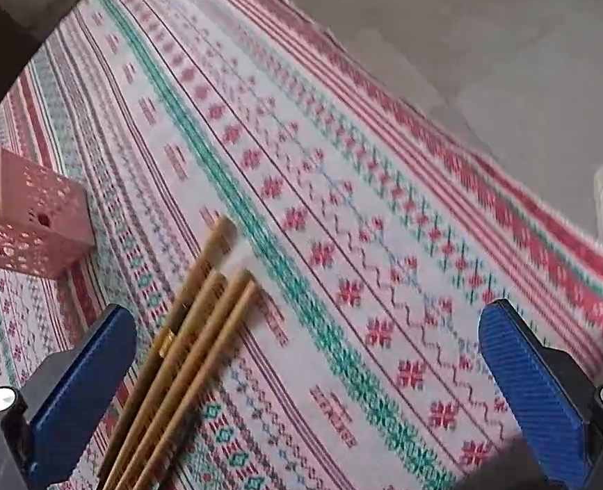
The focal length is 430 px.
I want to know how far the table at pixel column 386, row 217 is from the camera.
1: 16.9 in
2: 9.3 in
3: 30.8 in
2

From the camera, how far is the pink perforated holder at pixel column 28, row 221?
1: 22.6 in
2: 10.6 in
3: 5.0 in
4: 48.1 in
2

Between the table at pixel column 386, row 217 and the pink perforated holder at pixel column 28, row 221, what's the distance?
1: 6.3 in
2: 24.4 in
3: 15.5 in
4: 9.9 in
4

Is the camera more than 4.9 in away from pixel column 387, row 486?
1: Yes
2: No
1

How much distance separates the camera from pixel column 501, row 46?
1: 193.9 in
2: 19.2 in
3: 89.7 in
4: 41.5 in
2

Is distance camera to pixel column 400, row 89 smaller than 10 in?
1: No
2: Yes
1

